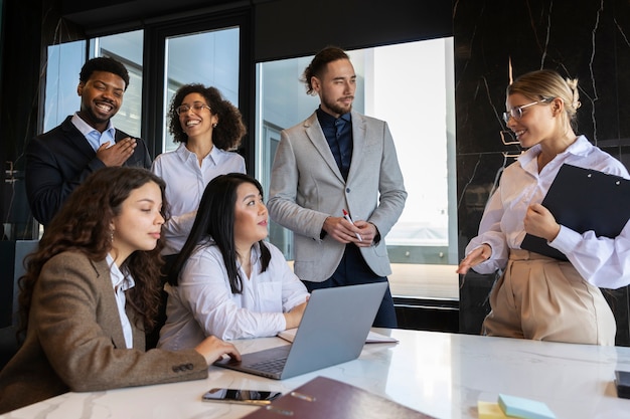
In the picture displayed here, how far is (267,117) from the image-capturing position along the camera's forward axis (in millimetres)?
4102

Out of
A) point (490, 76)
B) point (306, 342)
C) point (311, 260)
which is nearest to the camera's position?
point (306, 342)

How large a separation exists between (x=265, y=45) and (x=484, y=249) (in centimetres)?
280

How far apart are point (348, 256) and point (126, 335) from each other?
3.21 feet

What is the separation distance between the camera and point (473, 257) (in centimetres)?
170

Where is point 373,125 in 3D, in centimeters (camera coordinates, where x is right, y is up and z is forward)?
(26, 37, 230)

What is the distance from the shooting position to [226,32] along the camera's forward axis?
425 cm

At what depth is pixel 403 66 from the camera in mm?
3697

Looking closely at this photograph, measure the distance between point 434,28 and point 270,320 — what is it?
2.73 metres

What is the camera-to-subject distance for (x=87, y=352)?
3.35ft

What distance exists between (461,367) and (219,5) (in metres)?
3.72

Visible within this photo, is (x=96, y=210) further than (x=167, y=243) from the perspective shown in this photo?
No

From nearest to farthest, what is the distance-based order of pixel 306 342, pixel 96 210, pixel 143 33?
pixel 306 342, pixel 96 210, pixel 143 33

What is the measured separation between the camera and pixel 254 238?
5.94 ft

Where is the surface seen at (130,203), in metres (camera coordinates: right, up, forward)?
(-0.51, 0.02, 1.46)

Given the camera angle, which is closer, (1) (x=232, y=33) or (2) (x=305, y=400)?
(2) (x=305, y=400)

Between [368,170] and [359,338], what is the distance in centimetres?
114

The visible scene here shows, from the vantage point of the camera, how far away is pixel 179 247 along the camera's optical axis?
2197 millimetres

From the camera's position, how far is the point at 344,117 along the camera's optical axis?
7.58 feet

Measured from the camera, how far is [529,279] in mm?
1587

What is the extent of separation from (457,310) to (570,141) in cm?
186

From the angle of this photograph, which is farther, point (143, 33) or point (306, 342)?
point (143, 33)

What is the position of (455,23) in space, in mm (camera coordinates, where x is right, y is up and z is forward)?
(853, 1131, 3209)
